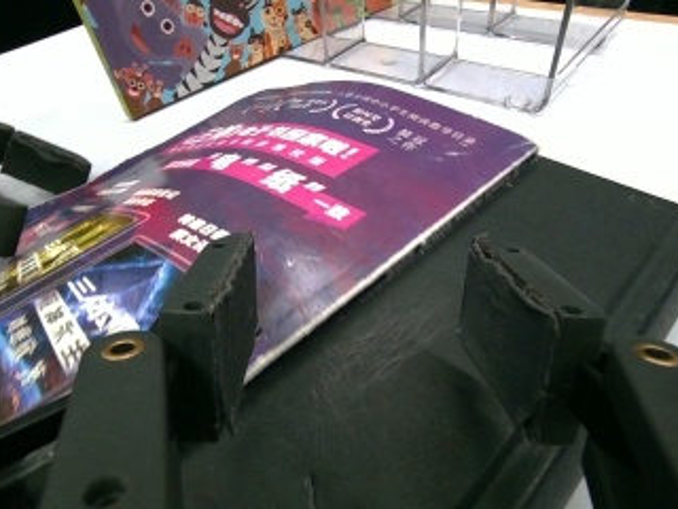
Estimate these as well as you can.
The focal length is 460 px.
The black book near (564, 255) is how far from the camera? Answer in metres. 0.137
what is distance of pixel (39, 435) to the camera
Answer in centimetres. 6.5
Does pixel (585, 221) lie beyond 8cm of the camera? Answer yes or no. yes
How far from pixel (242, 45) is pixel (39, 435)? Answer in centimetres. 32.7
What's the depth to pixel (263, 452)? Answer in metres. 0.103
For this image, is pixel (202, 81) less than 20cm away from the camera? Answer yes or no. no
